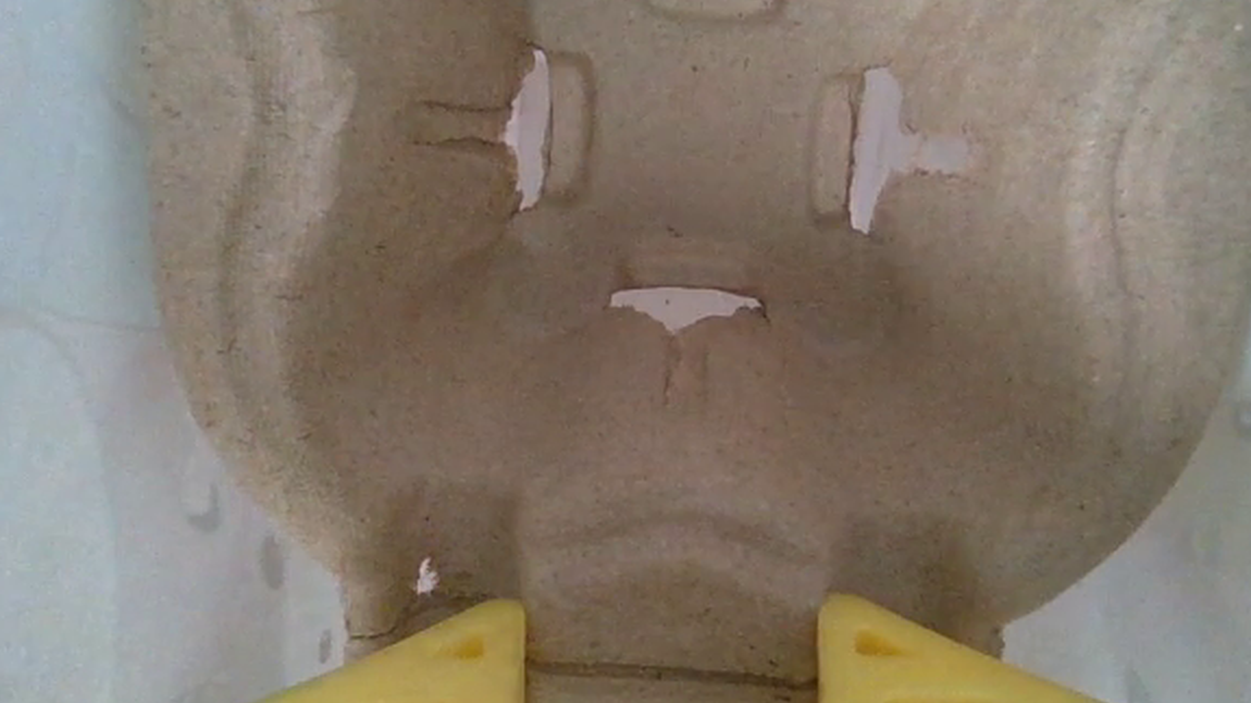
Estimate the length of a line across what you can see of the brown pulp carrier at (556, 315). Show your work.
Real size ≈ 10.0 cm
Edge pixels: (164, 315), (1249, 315)
Apparent size = 1249 - 164 = 1085 px
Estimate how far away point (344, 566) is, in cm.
8.9
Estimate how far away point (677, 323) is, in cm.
10.9
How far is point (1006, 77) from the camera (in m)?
0.086
